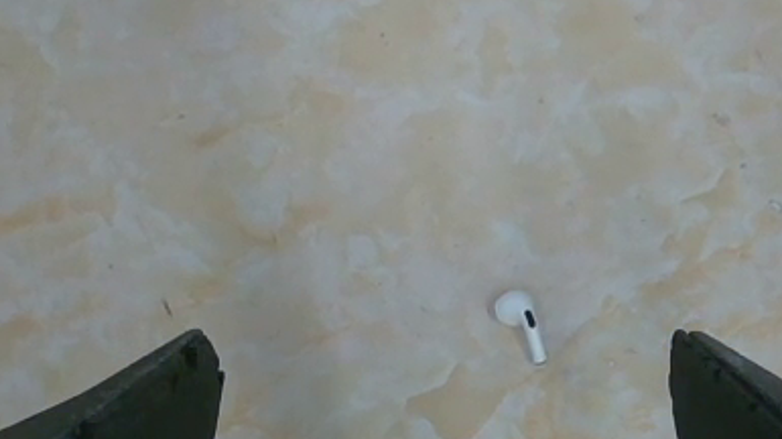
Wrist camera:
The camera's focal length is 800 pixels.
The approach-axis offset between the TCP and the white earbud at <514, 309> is 12 cm.
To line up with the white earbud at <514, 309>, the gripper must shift right.
